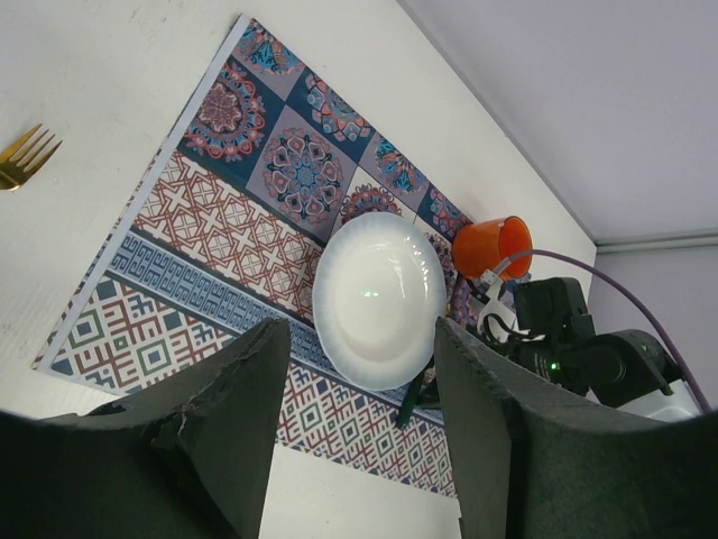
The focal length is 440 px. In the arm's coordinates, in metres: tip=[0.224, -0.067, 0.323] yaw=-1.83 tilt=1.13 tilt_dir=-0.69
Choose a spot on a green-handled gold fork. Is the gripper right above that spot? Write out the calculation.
Green-handled gold fork: pixel (20, 163)
Where the gripper would land: (131, 318)
Error right in the picture ~ -0.086 m
Error up in the picture ~ 0.120 m
Picture right, in the arm's axes = (cos(yaw), sin(yaw)) = (cos(-1.83), sin(-1.83)) = (-0.256, -0.967)
Picture up, in the arm's axes = (-sin(yaw), cos(yaw)) = (0.967, -0.256)
Move = error right * picture right + error up * picture up = -0.086 * (-0.256, -0.967) + 0.120 * (0.967, -0.256) = (0.138, 0.052) m
Goal = tip + move = (0.224, -0.067) + (0.138, 0.052) = (0.362, -0.015) m
Length of the move = sqrt(0.138**2 + 0.052**2) = 0.147 m
Lined up (within 0.02 m)? 0.147 >= 0.02, so no
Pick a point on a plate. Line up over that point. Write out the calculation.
Plate: pixel (379, 289)
Where the gripper would land: (131, 318)
Error right in the picture ~ 0.279 m
Error up in the picture ~ 0.036 m
Picture right, in the arm's axes = (cos(yaw), sin(yaw)) = (cos(-1.83), sin(-1.83)) = (-0.256, -0.967)
Picture up, in the arm's axes = (-sin(yaw), cos(yaw)) = (0.967, -0.256)
Move = error right * picture right + error up * picture up = 0.279 * (-0.256, -0.967) + 0.036 * (0.967, -0.256) = (-0.037, -0.279) m
Goal = tip + move = (0.224, -0.067) + (-0.037, -0.279) = (0.187, -0.346) m
Length of the move = sqrt((-0.037)**2 + (-0.279)**2) = 0.281 m
Lined up before moving (within 0.02 m)? 0.281 >= 0.02, so no
